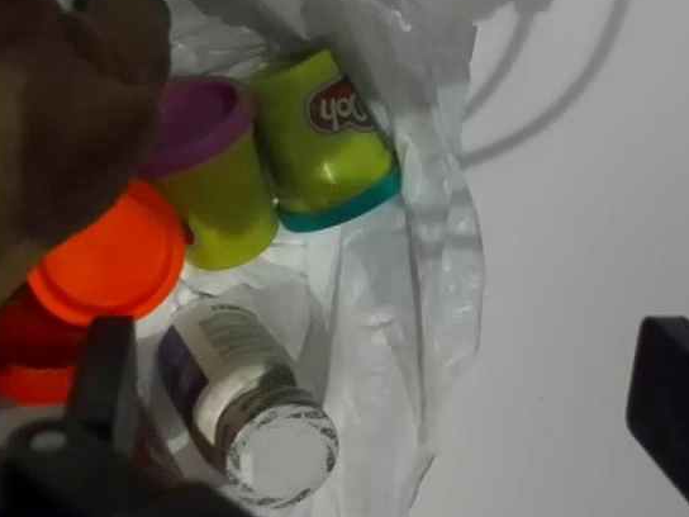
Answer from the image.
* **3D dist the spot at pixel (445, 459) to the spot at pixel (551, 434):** 0.060m.
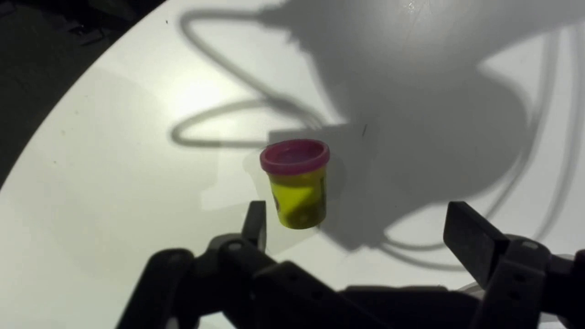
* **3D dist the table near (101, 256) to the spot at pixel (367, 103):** 0.254m.
